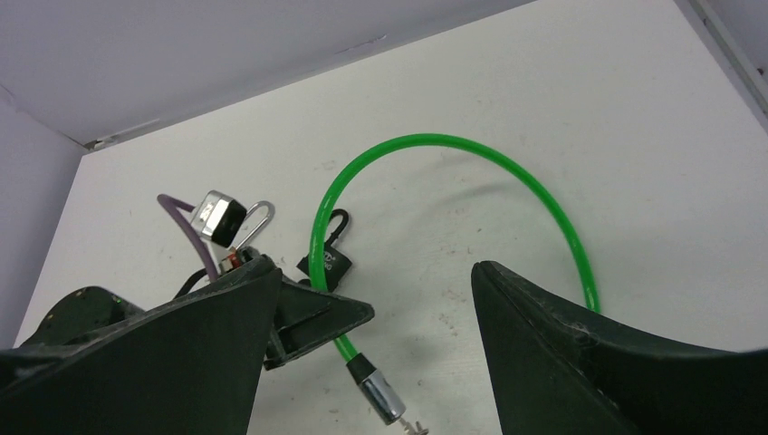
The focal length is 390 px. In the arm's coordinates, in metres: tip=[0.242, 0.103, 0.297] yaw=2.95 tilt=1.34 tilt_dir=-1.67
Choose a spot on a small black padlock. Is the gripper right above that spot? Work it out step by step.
Small black padlock: at (337, 262)
Spot straight below the gripper: (475, 356)
Gap right in the image ≈ -0.156 m
Gap up in the image ≈ 0.114 m
Image right, in the arm's axes = (cos(yaw), sin(yaw)) = (cos(2.95), sin(2.95)) = (-0.982, 0.190)
Image up, in the arm's axes = (-sin(yaw), cos(yaw)) = (-0.190, -0.982)
Move = gap right × image right + gap up × image up = -0.156 × (-0.982, 0.190) + 0.114 × (-0.190, -0.982) = (0.132, -0.142) m
New position = tip + move = (0.242, 0.103) + (0.132, -0.142) = (0.374, -0.039) m
Length of the move = √(0.132² + (-0.142)²) = 0.194 m
Lined up (within 0.02 m)? 0.194 ≥ 0.02, so no
